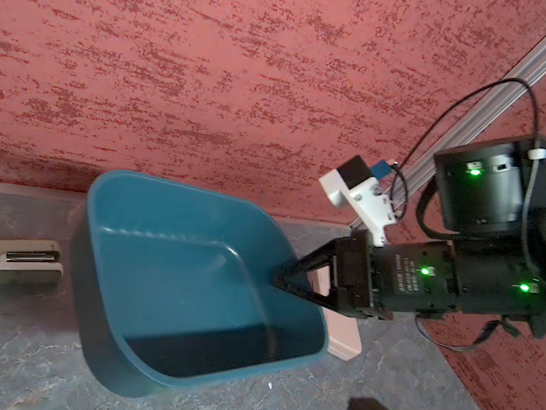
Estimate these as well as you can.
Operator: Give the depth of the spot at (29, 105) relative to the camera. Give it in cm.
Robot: approximately 39.0 cm
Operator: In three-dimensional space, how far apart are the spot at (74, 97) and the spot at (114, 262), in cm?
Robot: approximately 23.9 cm
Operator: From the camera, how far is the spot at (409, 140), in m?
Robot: approximately 0.837 m
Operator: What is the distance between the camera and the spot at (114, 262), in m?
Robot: approximately 0.291 m
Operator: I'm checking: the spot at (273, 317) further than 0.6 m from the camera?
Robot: no
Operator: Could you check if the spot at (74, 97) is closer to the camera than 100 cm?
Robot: yes
